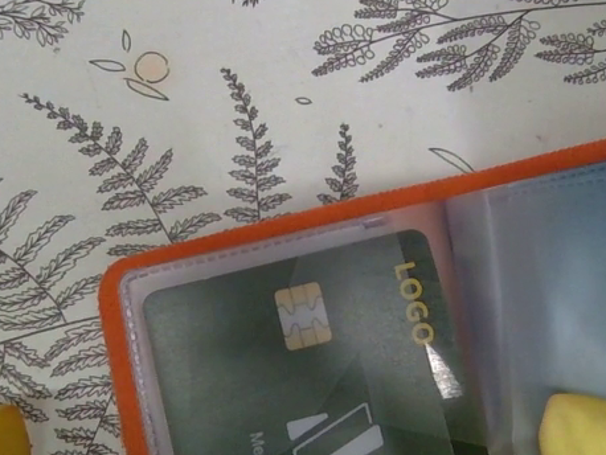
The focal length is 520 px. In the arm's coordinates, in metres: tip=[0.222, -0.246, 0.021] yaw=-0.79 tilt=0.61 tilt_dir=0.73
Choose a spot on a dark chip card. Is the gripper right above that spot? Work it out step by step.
Dark chip card: at (295, 382)
Spot straight below the gripper: (282, 425)
Offset right in the image ≈ 0.002 m
Offset up in the image ≈ 0.008 m
Image right, in the arm's axes = (cos(yaw), sin(yaw)) = (cos(-0.79), sin(-0.79)) = (0.704, -0.710)
Image up, in the arm's axes = (-sin(yaw), cos(yaw)) = (0.710, 0.704)
Move = offset right * image right + offset up * image up = 0.002 * (0.704, -0.710) + 0.008 * (0.710, 0.704) = (0.007, 0.004) m
New position = tip + move = (0.222, -0.246) + (0.007, 0.004) = (0.229, -0.242) m
Distance to move = sqrt(0.007^2 + 0.004^2) = 0.008 m
Lined up (within 0.02 m)? 0.008 < 0.02, so yes
